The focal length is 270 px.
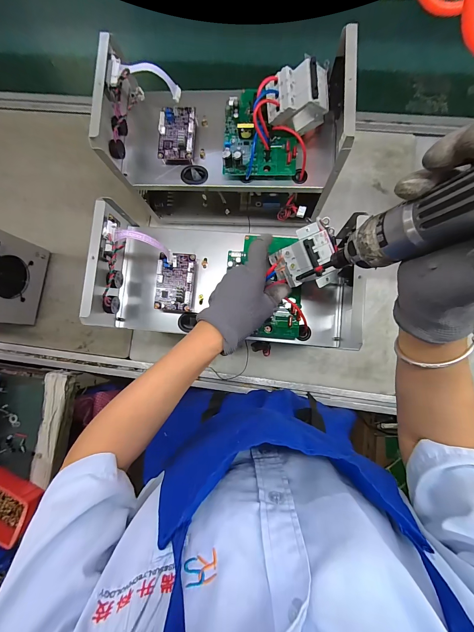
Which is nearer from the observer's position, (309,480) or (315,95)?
(309,480)

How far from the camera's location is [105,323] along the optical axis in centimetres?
43.1

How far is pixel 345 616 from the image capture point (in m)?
0.15

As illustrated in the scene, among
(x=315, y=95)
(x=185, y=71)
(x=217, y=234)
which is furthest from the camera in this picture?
(x=185, y=71)

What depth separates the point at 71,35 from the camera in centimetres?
78.7

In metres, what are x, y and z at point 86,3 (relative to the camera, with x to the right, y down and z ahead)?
(-0.434, -0.901, 0.790)

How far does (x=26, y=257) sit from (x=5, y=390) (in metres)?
0.31

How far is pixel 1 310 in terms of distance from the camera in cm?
56.0

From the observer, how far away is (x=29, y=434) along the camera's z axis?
61.3 cm

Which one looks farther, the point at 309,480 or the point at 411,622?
the point at 309,480

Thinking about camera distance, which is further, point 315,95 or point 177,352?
point 315,95

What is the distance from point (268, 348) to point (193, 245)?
9.31 inches

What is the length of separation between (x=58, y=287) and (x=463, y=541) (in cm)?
80.1

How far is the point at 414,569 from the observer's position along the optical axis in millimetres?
192

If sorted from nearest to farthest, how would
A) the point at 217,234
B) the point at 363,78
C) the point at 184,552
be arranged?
the point at 184,552, the point at 217,234, the point at 363,78

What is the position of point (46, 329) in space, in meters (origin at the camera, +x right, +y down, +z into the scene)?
(-0.458, 0.032, 0.660)

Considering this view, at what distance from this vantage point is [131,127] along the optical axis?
20.49 inches

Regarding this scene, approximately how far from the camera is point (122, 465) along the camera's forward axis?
302 millimetres

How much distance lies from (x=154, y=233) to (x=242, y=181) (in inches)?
6.93

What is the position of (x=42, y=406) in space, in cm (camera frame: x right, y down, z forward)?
(-43.4, 20.2, 61.3)

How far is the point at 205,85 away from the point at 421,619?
107.7cm

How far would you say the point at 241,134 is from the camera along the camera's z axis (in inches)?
17.63

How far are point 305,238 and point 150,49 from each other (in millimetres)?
804
